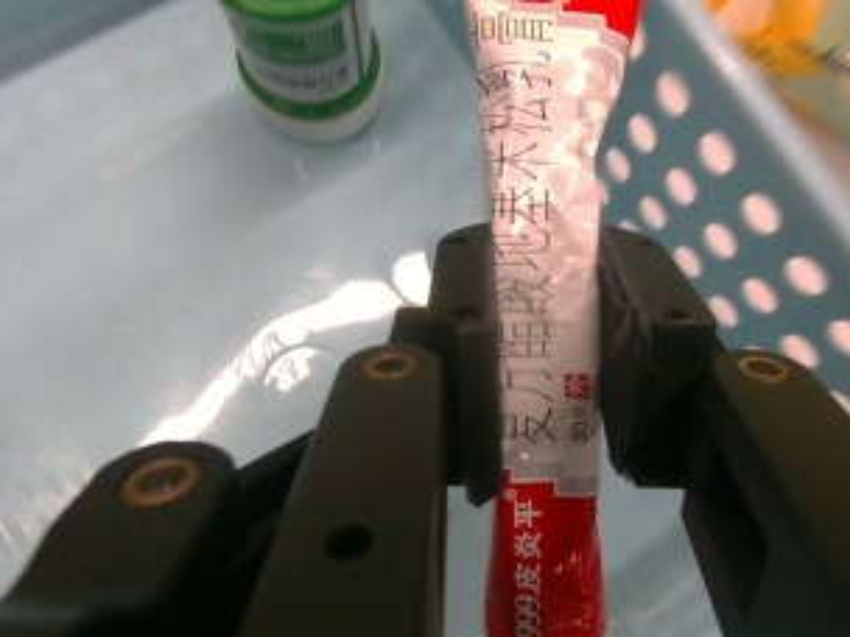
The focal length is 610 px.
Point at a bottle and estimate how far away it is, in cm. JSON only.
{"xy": [308, 48], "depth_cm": 14.2}
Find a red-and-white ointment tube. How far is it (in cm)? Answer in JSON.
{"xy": [549, 46], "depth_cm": 8.9}
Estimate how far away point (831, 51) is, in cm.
16.9
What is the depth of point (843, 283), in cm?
11.2
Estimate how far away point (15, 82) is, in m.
0.17
